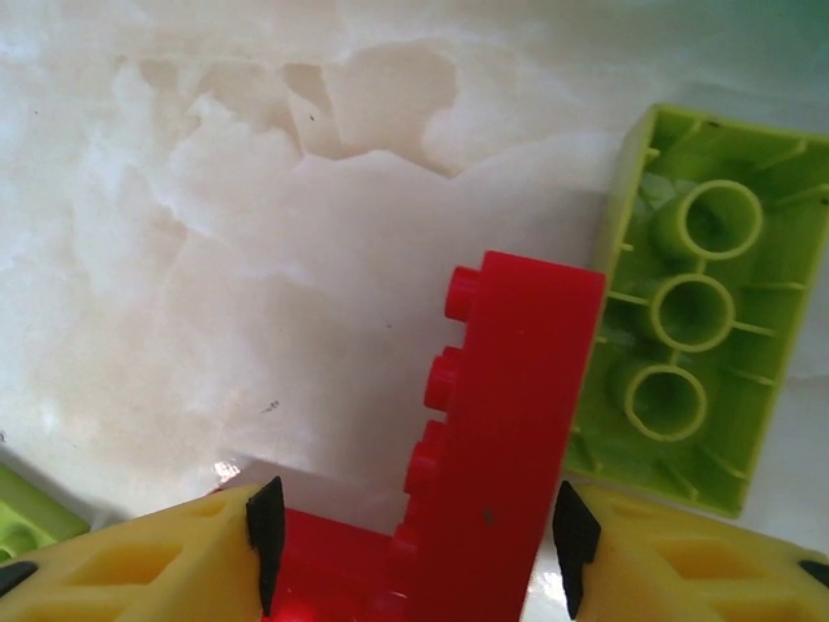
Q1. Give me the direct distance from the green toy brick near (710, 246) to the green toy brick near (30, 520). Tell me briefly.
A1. Close to 6.5 inches.

